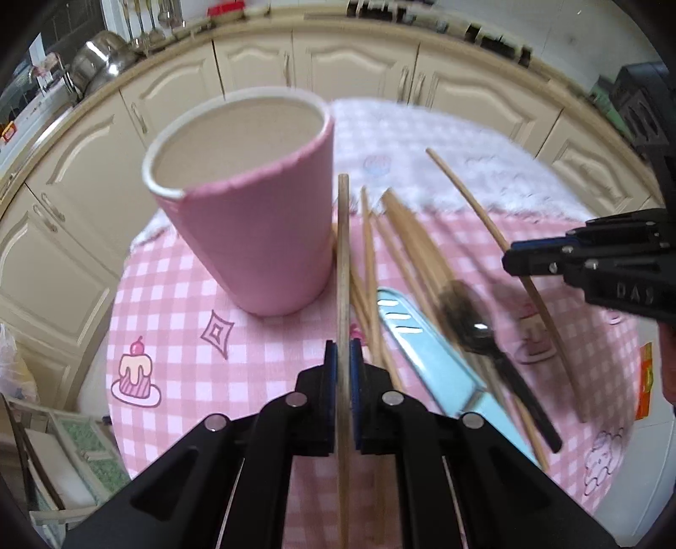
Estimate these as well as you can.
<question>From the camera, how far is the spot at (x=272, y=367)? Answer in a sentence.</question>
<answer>It's about 0.148 metres away.</answer>
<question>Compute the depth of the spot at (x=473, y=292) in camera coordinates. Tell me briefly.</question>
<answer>Roughly 0.163 metres from the viewpoint.</answer>
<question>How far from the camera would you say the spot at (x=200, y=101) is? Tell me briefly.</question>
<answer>Approximately 0.767 metres.</answer>
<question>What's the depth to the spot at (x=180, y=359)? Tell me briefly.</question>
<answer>0.146 metres, roughly.</answer>
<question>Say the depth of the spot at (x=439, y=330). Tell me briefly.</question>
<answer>0.158 metres.</answer>
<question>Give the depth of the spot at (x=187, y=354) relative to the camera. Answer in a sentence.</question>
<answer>That's 0.148 metres.</answer>
